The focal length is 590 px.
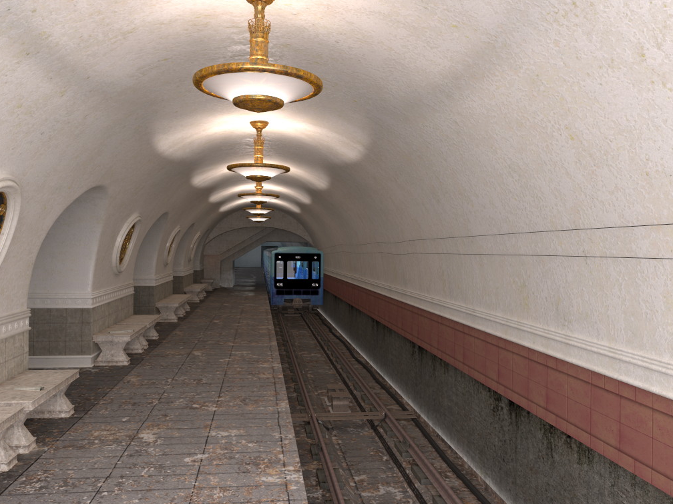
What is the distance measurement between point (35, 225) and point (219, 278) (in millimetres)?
23319

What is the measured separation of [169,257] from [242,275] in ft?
87.9

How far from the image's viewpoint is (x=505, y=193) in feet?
19.8

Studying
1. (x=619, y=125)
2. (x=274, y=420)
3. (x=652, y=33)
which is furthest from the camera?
(x=274, y=420)

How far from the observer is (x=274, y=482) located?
5013 mm

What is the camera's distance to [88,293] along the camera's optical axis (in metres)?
9.74

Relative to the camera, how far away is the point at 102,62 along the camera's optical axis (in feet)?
17.1

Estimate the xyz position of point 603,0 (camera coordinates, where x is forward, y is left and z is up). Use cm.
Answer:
(323, -146, 138)

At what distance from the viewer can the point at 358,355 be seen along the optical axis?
17.0 m

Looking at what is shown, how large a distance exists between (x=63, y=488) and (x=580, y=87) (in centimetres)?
499

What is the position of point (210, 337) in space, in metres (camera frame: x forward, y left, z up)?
(13.24, 2.82, -1.90)

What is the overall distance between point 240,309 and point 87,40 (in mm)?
15322

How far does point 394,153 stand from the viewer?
8.27 meters

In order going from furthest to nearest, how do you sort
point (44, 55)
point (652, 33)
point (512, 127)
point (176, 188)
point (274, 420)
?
1. point (176, 188)
2. point (274, 420)
3. point (512, 127)
4. point (44, 55)
5. point (652, 33)

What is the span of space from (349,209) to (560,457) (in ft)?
31.1

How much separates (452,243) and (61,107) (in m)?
5.20

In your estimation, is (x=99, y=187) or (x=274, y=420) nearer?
(x=274, y=420)

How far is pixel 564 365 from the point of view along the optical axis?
18.2ft

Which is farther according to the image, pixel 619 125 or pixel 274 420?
pixel 274 420

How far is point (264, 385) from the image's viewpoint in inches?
338

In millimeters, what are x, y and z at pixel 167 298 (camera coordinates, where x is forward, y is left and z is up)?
(17472, 4978, -1370)

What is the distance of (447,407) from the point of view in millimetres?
9256
